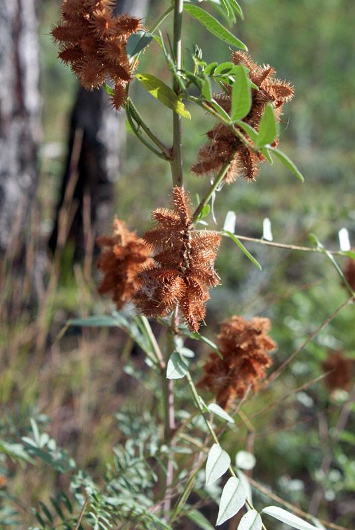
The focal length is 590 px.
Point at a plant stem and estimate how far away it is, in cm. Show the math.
Location: (212, 190)
Edge pixels: (191, 223), (230, 159)
Size in pixels = √((230 - 191)² + (223 - 159)²) = 75 px
True size ≈ 2.8 cm
Depth = focal length · true size / size in pixels = 590 · 2.8 / 75 = 22.0 cm
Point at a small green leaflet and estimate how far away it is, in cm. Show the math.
Location: (213, 26)
Edge pixels: (184, 5), (247, 50)
Size in pixels = √((247 - 184)² + (50 - 5)²) = 77 px
True size ≈ 2.9 cm
Depth = focal length · true size / size in pixels = 590 · 2.9 / 77 = 22.2 cm
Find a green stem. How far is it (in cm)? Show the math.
Location: (211, 430)
Edge pixels: (187, 373), (264, 529)
Size in pixels = √((264 - 187)² + (529 - 373)²) = 174 px
True size ≈ 6.5 cm
Depth = focal length · true size / size in pixels = 590 · 6.5 / 174 = 22.0 cm
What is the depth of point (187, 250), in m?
0.216
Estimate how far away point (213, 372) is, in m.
0.265
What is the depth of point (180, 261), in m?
0.216
